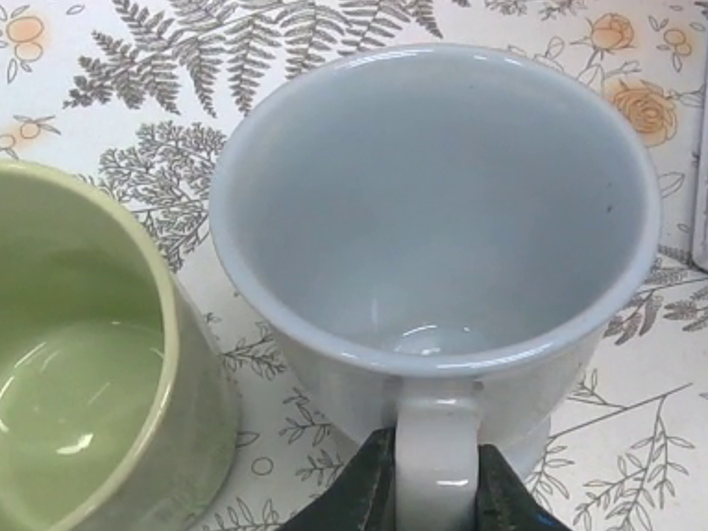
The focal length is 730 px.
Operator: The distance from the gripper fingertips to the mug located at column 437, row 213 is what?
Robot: 6.3 cm
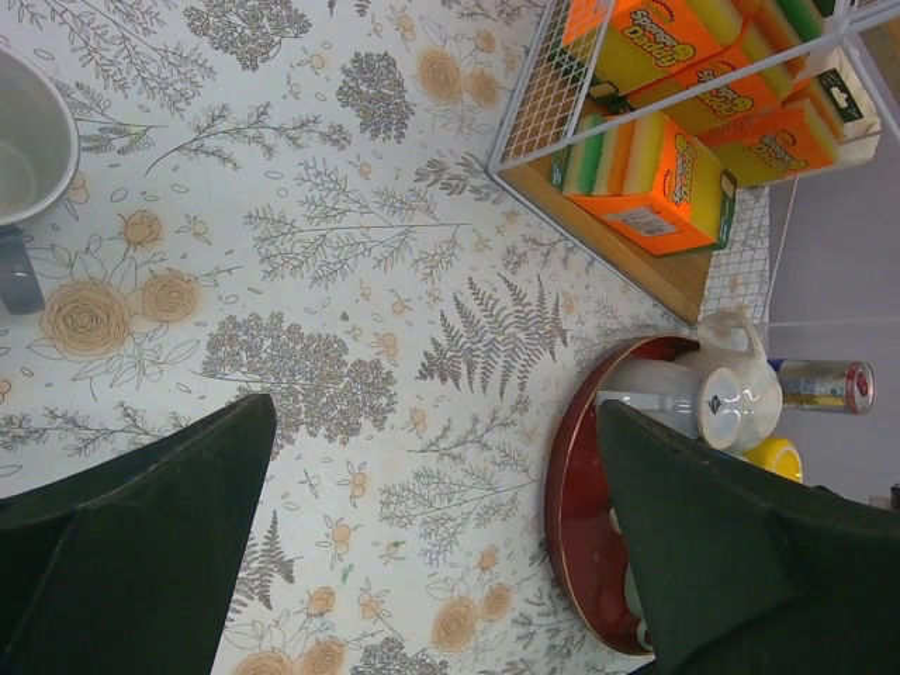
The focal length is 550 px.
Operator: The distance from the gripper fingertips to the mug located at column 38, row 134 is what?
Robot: 21.5 cm
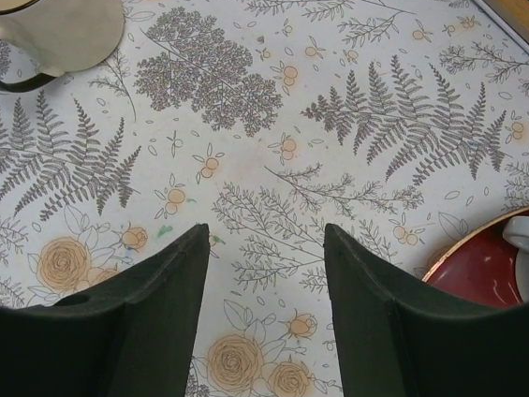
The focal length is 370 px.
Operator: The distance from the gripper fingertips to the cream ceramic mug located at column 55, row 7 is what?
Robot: 19.9 cm
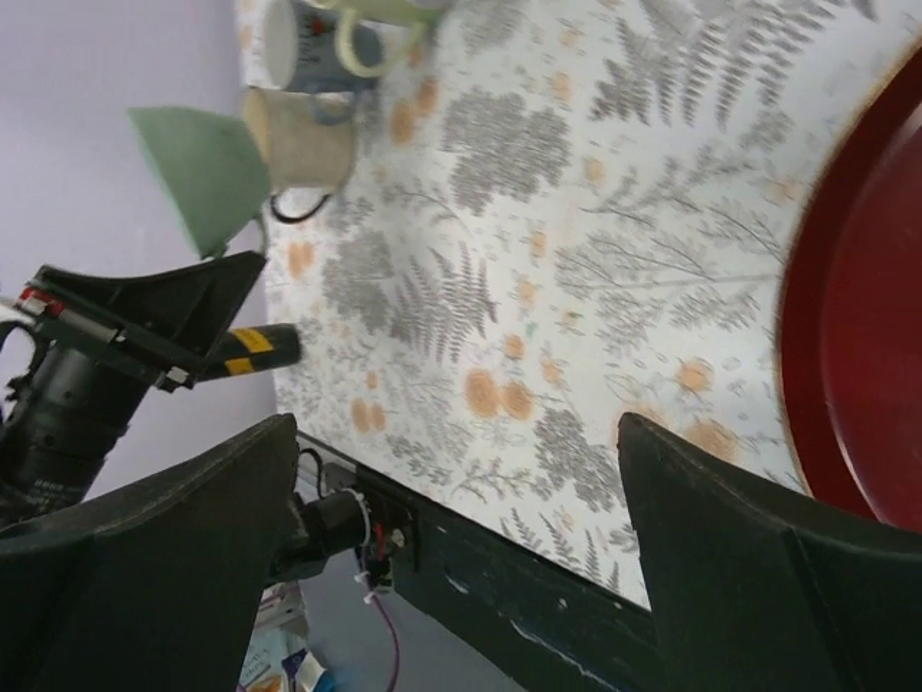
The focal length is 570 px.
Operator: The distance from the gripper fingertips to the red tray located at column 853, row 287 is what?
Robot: 19.3 cm
